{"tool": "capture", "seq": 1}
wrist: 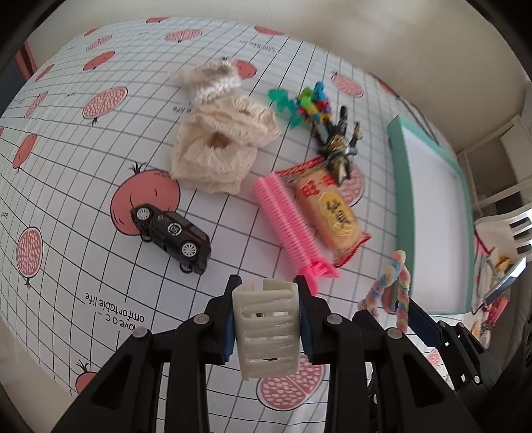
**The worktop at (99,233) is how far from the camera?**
0.139 metres.

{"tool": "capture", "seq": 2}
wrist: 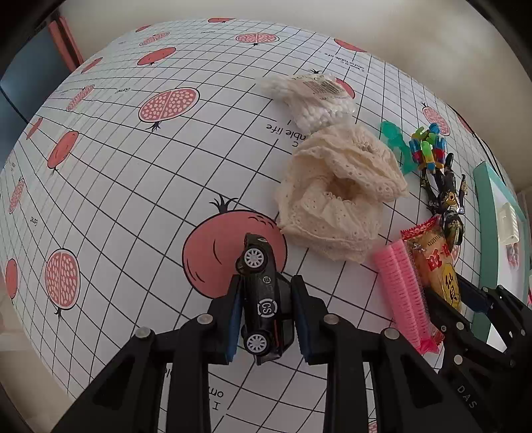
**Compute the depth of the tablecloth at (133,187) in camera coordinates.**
0.143 metres.

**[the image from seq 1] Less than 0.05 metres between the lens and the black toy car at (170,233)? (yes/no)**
No.

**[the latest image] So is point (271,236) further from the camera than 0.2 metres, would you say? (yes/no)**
No.

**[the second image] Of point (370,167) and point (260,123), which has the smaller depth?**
Point (370,167).

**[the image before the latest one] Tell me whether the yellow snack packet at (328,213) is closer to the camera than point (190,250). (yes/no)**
No.

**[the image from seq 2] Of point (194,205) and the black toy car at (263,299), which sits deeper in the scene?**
Point (194,205).

